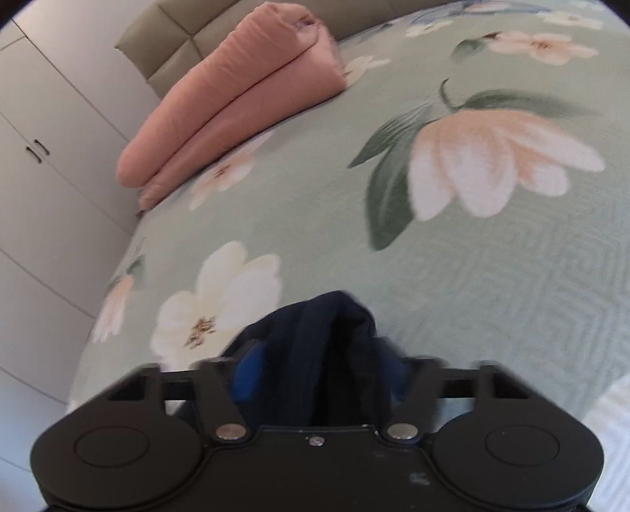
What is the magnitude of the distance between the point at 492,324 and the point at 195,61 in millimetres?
1270

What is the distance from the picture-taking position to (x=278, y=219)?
0.290 metres

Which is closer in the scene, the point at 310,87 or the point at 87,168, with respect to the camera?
the point at 310,87

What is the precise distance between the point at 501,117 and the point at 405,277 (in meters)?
0.195

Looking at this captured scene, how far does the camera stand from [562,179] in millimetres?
146

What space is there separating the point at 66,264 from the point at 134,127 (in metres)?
0.856

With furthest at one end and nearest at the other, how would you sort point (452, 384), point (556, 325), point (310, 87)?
1. point (310, 87)
2. point (556, 325)
3. point (452, 384)

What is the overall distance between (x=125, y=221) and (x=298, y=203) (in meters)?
1.345

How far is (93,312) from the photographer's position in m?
0.992

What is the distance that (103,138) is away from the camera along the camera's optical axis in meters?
1.134

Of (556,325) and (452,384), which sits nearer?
(452,384)

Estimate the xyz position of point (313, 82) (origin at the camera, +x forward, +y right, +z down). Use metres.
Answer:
(0.448, -0.009, -0.348)

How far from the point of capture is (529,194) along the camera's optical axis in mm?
157

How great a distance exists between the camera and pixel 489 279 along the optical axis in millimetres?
146

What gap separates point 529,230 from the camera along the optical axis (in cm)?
14.6

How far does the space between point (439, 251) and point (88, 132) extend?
1.710m

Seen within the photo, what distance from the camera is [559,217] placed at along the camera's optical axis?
13.7cm

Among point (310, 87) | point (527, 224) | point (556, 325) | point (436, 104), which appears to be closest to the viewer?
point (556, 325)

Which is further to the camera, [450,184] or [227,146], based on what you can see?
[227,146]

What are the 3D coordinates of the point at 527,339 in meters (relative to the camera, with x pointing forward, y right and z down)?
(0.118, 0.105, 0.032)

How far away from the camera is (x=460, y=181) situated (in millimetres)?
195

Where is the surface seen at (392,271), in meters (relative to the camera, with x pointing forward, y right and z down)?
(0.184, 0.047, -0.002)

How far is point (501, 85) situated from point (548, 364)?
30.7 centimetres
